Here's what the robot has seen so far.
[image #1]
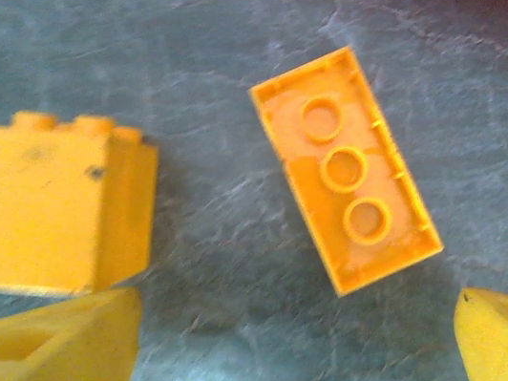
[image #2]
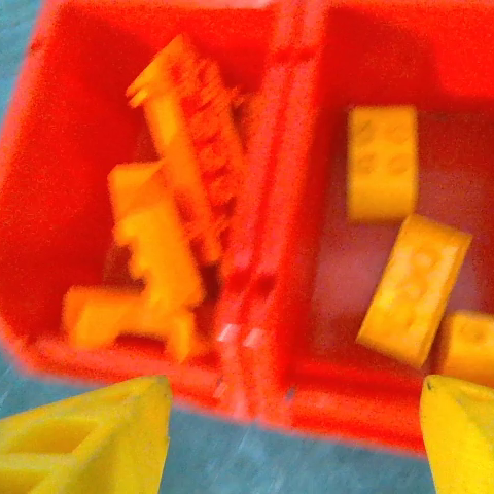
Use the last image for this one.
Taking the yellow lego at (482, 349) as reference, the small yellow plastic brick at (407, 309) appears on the left side in the photo.
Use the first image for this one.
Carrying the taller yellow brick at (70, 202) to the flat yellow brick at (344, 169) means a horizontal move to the right in the frame.
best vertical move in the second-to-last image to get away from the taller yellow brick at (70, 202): down
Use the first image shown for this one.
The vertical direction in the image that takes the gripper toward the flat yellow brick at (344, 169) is up.
